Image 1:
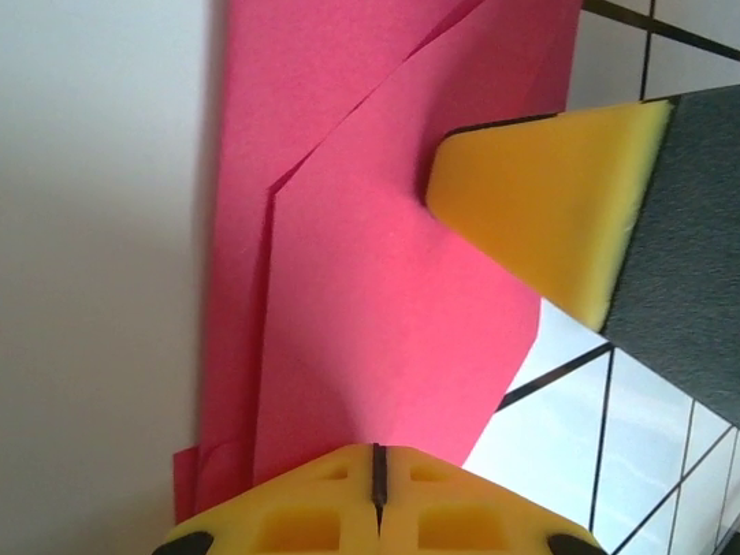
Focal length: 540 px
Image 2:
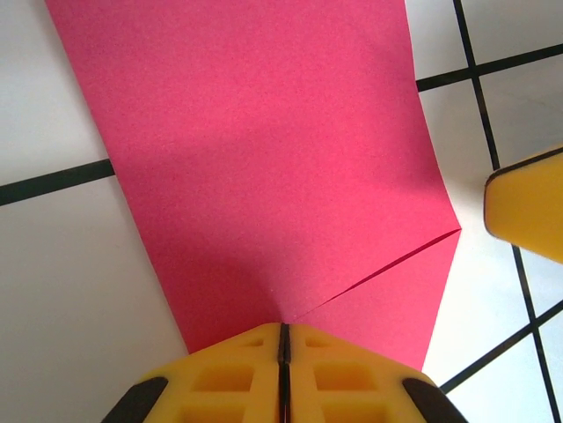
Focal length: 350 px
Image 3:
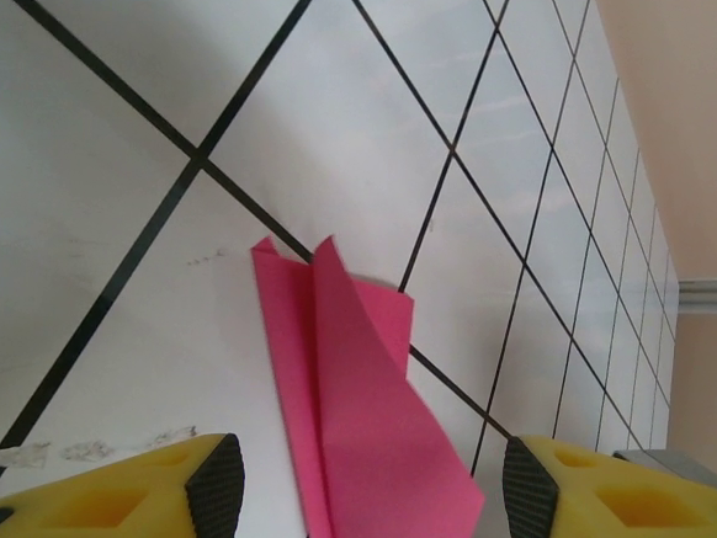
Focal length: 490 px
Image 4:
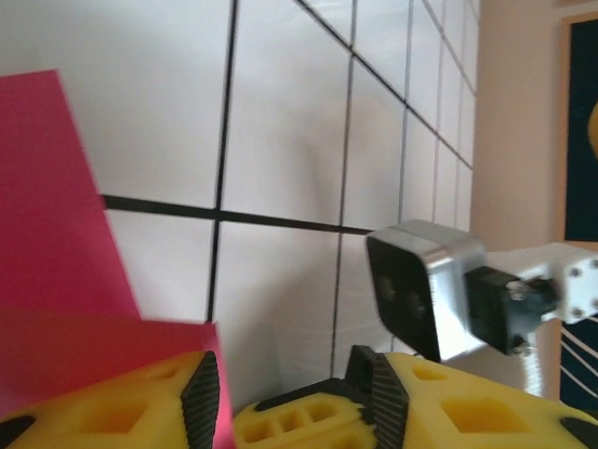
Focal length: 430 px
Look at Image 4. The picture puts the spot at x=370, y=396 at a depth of 0.17 m.
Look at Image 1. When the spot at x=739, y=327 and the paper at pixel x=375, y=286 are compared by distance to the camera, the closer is the spot at x=739, y=327.
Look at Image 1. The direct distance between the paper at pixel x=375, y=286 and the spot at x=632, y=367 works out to 0.14 m.
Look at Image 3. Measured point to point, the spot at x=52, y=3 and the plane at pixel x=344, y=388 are 0.13 m apart.
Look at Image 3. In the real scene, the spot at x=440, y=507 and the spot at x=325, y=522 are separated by 0.04 m, point to point.
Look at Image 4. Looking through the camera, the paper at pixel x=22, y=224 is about 0.09 m away.
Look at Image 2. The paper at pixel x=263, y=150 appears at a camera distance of 0.09 m.
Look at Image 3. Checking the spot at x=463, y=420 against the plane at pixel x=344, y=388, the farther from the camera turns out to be the spot at x=463, y=420.
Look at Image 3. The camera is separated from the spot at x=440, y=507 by 0.16 m.
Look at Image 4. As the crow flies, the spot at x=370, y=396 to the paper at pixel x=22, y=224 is 0.13 m.
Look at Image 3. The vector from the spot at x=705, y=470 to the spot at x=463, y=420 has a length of 0.10 m.
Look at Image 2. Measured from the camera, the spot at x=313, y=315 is 0.10 m away.
